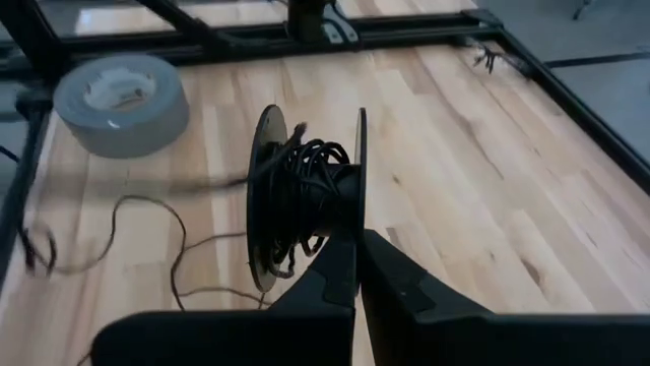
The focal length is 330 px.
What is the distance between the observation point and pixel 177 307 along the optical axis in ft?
0.96

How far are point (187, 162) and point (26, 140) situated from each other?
7.61 inches

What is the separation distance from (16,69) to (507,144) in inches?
26.31

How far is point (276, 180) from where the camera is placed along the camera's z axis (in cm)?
12.1

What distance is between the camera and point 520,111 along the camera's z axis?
49.9cm

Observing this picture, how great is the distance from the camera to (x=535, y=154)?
0.45 metres

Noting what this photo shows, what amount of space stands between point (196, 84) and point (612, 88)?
2.44 m

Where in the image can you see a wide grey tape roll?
[121,102]

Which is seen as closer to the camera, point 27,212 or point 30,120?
point 27,212

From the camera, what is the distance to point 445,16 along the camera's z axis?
2.020 feet

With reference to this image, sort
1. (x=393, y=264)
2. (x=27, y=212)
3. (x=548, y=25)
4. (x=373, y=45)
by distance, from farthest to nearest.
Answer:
(x=548, y=25)
(x=373, y=45)
(x=27, y=212)
(x=393, y=264)

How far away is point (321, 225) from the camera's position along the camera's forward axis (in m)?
0.12

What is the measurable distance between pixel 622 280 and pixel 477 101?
0.29 m

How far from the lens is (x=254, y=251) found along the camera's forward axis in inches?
4.33

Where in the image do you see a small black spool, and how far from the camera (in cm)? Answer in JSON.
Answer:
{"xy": [304, 198], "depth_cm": 12.1}

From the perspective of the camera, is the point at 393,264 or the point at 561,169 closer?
the point at 393,264

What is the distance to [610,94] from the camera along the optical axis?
1.91m

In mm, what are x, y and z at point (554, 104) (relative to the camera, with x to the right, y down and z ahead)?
(362, -128, 517)

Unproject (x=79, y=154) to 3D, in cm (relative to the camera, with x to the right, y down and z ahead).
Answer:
(-29.1, -3.6, 38.3)
